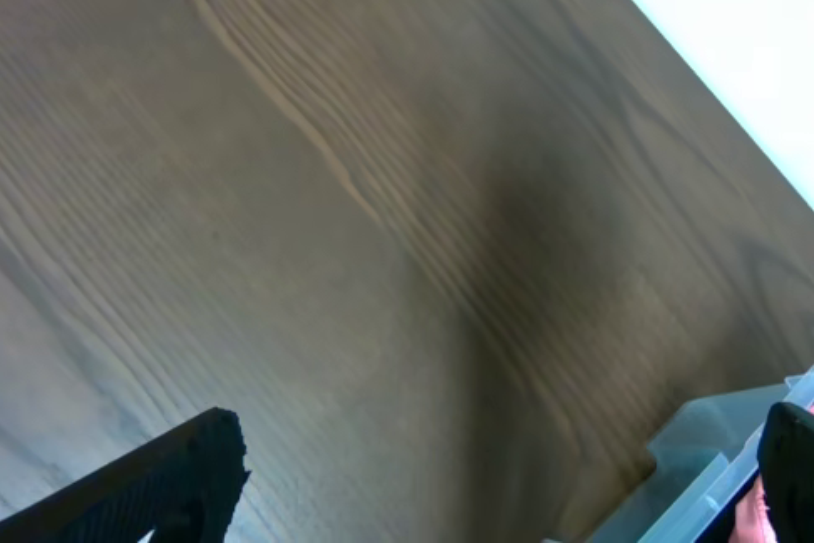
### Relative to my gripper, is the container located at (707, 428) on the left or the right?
Right

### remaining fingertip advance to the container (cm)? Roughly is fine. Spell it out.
Twenty-three centimetres

